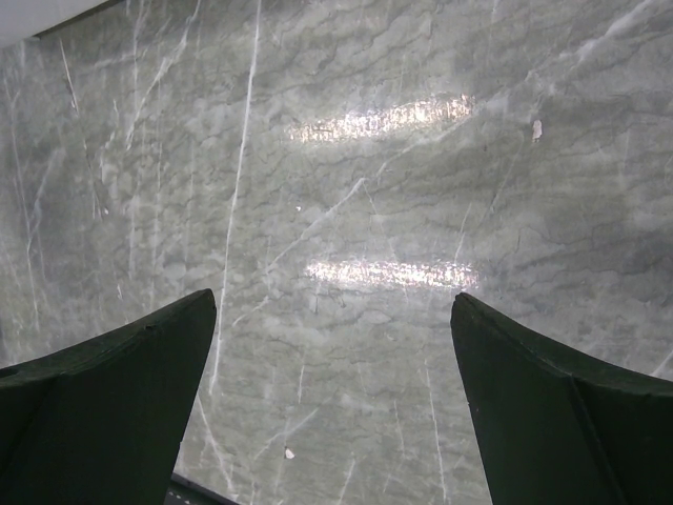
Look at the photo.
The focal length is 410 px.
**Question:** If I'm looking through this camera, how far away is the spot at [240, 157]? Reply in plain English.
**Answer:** Somewhere near 0.253 m.

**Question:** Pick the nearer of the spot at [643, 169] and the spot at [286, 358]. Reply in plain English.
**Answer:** The spot at [643, 169], I think.

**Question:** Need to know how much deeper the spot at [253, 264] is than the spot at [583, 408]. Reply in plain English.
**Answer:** About 0.203 m.

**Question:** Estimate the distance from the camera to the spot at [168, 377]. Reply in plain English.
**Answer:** Depth: 0.112 m.

